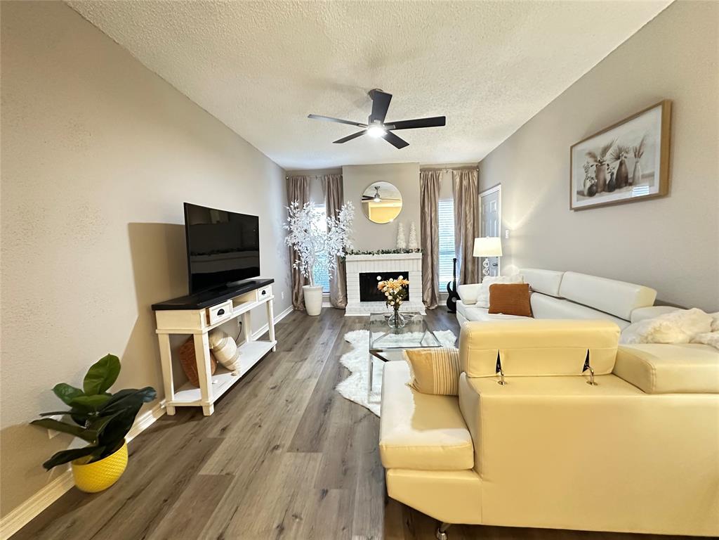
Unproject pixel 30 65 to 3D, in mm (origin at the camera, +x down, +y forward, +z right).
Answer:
(-1076, 1539, -1729)

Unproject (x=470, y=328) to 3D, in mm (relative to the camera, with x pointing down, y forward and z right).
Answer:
(254, 1269, 482)

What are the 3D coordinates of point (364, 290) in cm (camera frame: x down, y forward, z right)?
(40, 570, 10)

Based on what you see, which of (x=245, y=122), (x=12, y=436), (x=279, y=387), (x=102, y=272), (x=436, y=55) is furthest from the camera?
(x=245, y=122)

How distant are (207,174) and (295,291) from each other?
311 cm

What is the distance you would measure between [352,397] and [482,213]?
445cm

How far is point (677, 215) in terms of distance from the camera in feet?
6.26

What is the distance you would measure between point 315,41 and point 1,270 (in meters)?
2.23

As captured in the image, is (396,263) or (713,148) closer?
(713,148)

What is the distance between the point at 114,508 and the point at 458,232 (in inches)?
223

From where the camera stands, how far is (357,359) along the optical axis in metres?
3.31

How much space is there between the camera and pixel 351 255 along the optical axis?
17.9 ft

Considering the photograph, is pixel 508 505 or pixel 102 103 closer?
pixel 508 505

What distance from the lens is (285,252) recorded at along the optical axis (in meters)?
5.57

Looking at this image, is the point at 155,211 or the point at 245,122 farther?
the point at 245,122

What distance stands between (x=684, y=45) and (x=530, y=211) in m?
2.15

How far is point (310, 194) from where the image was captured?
5832 mm

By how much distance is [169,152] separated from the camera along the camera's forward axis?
101 inches

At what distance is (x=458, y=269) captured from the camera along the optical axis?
5770 millimetres

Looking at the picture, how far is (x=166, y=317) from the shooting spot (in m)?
2.28

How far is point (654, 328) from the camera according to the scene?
58.0 inches

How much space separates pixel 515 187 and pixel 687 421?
12.1 ft

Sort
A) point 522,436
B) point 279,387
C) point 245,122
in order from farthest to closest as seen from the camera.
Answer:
point 245,122
point 279,387
point 522,436
